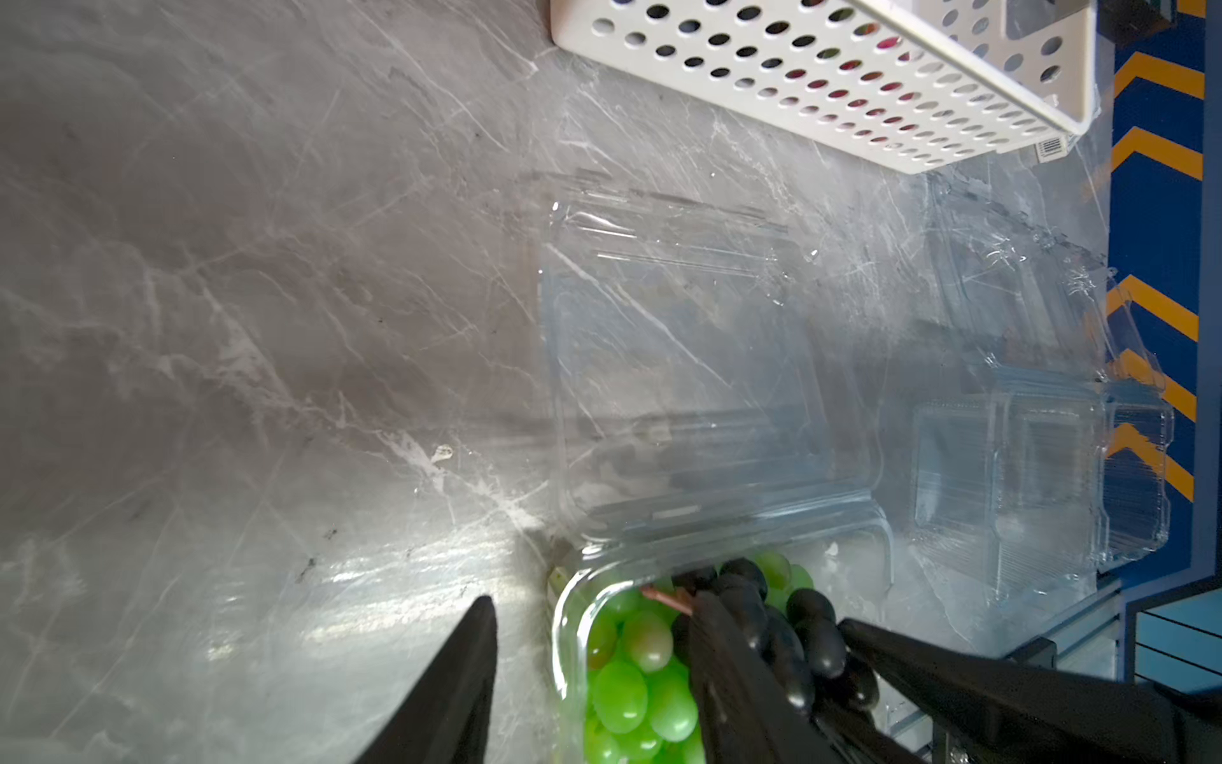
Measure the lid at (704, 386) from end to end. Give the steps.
Real size: about 15.6 cm
Opposite edges: (692, 203), (714, 524)
Size in the image = sqrt((714 - 692)^2 + (524 - 203)^2) = 322 px
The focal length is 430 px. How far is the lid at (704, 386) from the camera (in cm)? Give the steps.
Distance = focal length * real size / size in the image = 430 * 15.6 / 322 = 20.8 cm
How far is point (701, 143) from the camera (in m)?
0.217
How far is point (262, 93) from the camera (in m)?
0.138
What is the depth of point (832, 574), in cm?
27.0
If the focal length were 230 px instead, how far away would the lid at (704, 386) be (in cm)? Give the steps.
Distance = focal length * real size / size in the image = 230 * 15.6 / 322 = 11.1 cm
